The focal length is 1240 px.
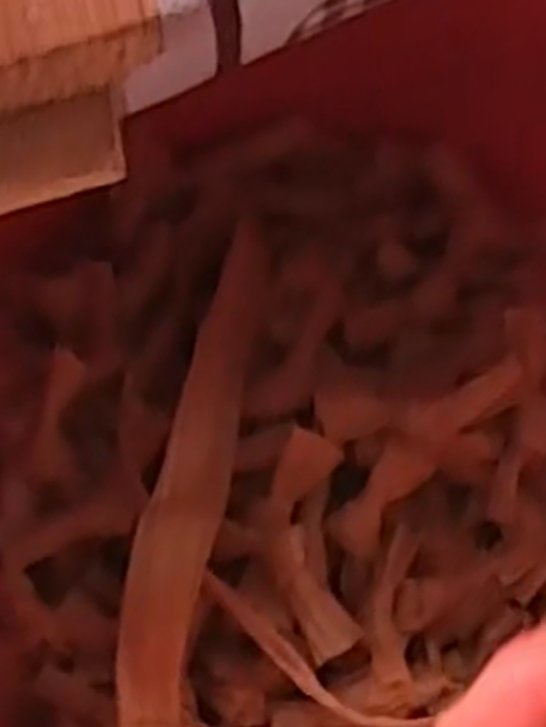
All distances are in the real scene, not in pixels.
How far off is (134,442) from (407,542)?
0.103 metres

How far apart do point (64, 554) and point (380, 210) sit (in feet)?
0.591

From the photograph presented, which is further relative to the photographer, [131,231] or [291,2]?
[131,231]

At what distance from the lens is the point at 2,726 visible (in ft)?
1.404

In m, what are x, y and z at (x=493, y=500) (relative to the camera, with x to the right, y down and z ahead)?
(0.078, 0.049, 0.446)

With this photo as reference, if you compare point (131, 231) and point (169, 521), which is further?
point (131, 231)

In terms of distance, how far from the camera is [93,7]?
234 millimetres

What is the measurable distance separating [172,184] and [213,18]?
0.200 m

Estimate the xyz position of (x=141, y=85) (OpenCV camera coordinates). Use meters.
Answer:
(-0.031, -0.065, 0.300)

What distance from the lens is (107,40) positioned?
0.236 metres

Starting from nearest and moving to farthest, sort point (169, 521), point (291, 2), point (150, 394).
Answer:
point (291, 2) < point (169, 521) < point (150, 394)

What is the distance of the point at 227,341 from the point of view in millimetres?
453

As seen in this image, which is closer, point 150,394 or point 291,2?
point 291,2

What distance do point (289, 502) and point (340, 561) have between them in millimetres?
29

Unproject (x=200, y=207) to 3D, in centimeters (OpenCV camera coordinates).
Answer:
(-2.8, -5.9, 48.6)

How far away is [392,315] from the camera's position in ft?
1.571

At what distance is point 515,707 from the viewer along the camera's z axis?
0.186 m

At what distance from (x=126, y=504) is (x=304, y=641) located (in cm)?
7.9

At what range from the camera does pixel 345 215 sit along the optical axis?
19.77 inches

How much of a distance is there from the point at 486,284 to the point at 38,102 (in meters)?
0.286

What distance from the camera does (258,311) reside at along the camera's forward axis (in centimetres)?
46.4

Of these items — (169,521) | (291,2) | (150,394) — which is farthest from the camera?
(150,394)

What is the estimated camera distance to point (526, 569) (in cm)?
45.3
